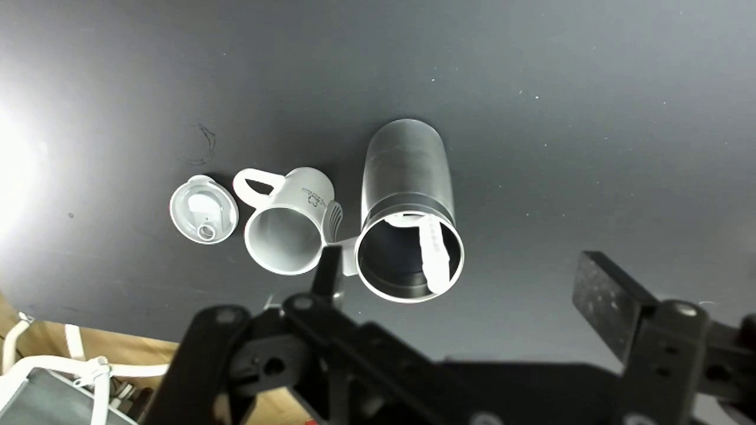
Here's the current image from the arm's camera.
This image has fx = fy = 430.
Prompt: If you swept your gaze across the photo from one side edge to the other, which edge, right or left, should you start from to reach the round see-thru lid as early as possible?
A: right
B: left
Response: B

Prompt: Moving the round see-thru lid which way, left or right, would make it less off-centre in the picture?
A: left
B: right
Response: B

